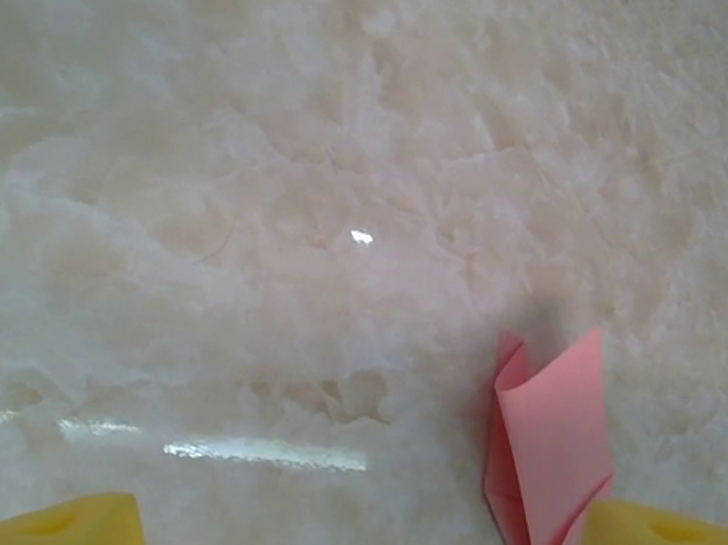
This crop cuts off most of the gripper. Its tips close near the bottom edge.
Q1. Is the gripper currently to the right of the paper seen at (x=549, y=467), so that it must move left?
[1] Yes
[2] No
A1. [2] No

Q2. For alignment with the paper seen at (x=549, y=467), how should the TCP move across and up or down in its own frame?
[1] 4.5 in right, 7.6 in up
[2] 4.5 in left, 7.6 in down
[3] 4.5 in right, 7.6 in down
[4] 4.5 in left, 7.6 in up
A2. [3] 4.5 in right, 7.6 in down

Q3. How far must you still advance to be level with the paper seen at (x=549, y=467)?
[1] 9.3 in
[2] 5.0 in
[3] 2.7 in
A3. [1] 9.3 in

